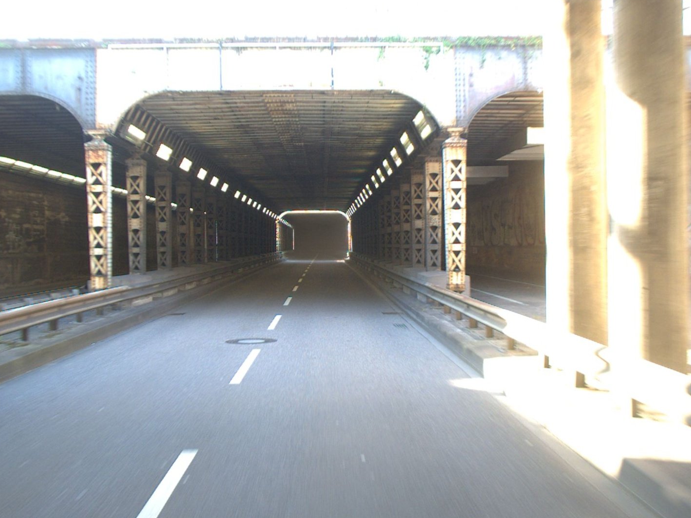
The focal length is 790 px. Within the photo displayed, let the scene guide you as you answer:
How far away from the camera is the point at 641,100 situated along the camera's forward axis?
670 centimetres

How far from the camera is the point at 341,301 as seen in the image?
22.6m

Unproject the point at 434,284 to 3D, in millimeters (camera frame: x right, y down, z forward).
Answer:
(1943, 534, 17154)

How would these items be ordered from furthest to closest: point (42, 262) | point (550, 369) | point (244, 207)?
1. point (244, 207)
2. point (42, 262)
3. point (550, 369)

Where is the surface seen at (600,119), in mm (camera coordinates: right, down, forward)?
(2820, -1470, 8670)

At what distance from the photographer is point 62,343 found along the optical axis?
1200cm

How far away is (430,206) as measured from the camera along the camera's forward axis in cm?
2067

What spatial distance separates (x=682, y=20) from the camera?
6.63 meters

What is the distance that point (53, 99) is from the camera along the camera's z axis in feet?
56.2

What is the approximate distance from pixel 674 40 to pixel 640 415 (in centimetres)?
302

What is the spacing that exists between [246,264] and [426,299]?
2584cm

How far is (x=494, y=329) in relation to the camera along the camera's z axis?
11.5m

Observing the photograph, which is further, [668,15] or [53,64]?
[53,64]

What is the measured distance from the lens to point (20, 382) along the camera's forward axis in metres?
9.82

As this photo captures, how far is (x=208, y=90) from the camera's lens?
17.2m

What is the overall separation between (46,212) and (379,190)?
51.7 ft

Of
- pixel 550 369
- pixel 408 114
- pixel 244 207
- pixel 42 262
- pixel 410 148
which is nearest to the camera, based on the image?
pixel 550 369

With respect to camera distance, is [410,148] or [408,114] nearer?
[408,114]

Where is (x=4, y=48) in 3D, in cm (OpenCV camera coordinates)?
(-745, -439, 1705)

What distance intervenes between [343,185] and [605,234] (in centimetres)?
3654

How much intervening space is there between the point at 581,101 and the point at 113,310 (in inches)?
454

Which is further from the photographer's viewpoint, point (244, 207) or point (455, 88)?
point (244, 207)

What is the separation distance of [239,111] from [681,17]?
14066 mm
